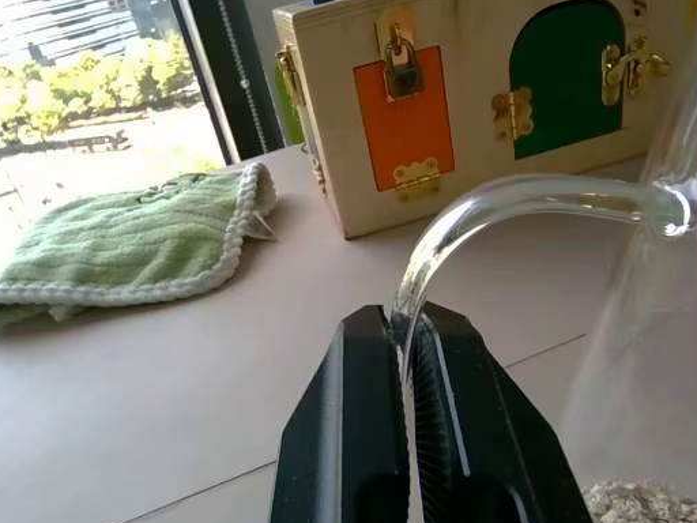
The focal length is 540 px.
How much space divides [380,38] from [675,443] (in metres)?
0.215

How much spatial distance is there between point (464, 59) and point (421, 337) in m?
0.237

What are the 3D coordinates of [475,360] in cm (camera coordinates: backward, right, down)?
(-7.4, 1.8, 1.4)

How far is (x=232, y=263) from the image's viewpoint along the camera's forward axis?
1.011 ft

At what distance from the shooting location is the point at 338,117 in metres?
0.282

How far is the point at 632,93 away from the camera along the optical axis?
12.21 inches

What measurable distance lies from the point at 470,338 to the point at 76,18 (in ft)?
3.349

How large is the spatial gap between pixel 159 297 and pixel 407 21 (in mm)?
195

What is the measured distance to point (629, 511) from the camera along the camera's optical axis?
0.394ft

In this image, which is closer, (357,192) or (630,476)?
(630,476)

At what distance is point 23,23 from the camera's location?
86.8cm

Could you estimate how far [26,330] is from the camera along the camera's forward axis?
30.2cm

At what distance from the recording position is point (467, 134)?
0.302 m

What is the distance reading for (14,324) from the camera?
1.014ft

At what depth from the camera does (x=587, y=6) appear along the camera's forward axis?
285 millimetres

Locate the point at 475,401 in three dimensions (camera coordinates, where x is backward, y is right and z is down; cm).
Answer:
(-6.8, 1.6, 1.8)

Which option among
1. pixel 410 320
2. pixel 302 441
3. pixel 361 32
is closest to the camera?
pixel 302 441

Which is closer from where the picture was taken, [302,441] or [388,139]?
[302,441]

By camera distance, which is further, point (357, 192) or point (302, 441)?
point (357, 192)

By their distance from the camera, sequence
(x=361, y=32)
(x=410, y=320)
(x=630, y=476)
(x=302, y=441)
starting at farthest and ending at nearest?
(x=361, y=32), (x=630, y=476), (x=410, y=320), (x=302, y=441)

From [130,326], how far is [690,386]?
25.4 centimetres

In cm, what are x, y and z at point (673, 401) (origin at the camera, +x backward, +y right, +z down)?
(-14.8, 9.1, 3.9)

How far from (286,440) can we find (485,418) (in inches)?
0.99
